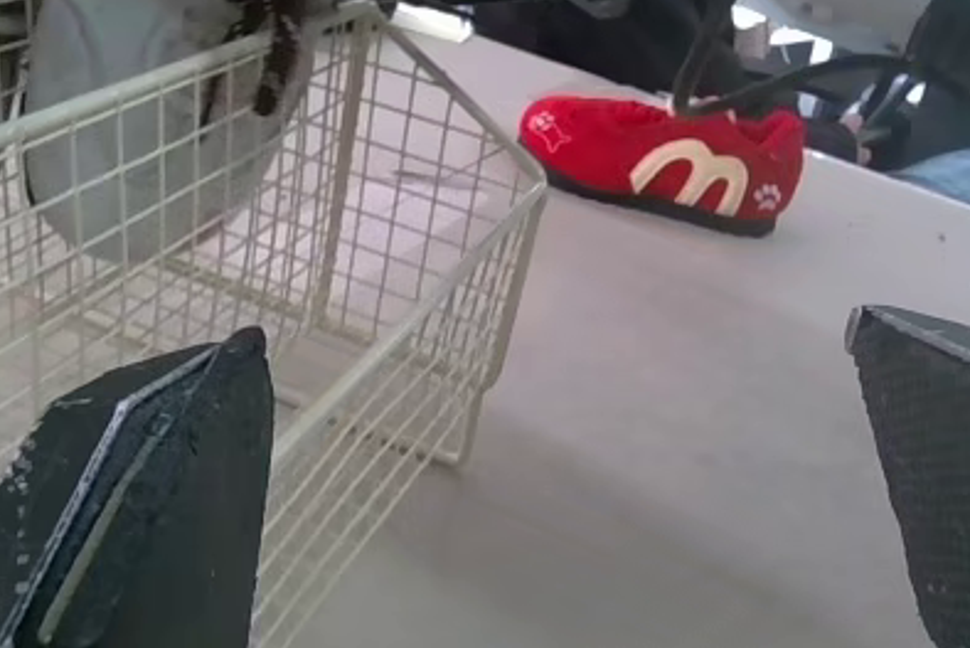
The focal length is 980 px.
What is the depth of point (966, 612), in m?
0.080
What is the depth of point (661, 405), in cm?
37.3
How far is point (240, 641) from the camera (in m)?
0.084
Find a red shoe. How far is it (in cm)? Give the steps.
Position in the image: (717, 173)
Edges: (656, 213), (664, 110)
Span in the image = √((664 - 656)² + (213 - 110)²) = 103 px
True span ≈ 5.7 cm
Distance from the camera = focal length × true span / span in the image = 980 × 5.7 / 103 = 54.2 cm
